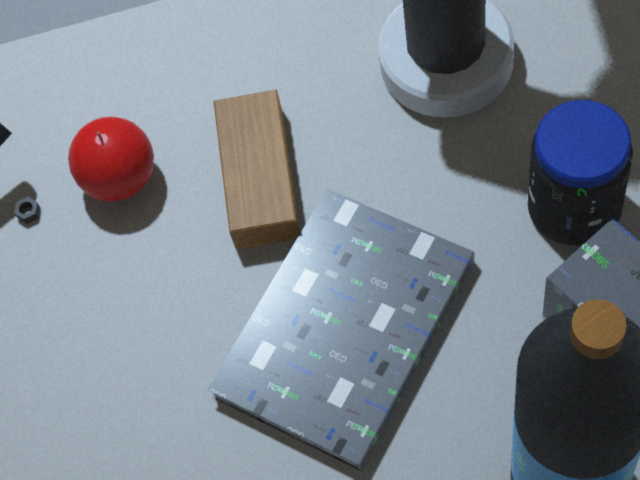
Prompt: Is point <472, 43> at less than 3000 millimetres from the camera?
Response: yes

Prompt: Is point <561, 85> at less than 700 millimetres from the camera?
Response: no

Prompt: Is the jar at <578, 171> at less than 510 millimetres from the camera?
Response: no

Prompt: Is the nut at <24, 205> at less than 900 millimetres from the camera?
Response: no

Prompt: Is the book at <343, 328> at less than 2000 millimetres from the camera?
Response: yes

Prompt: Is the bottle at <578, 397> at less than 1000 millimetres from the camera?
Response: yes

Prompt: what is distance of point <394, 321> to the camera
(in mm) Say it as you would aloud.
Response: one thousand eighty-two millimetres

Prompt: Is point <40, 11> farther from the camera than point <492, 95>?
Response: yes

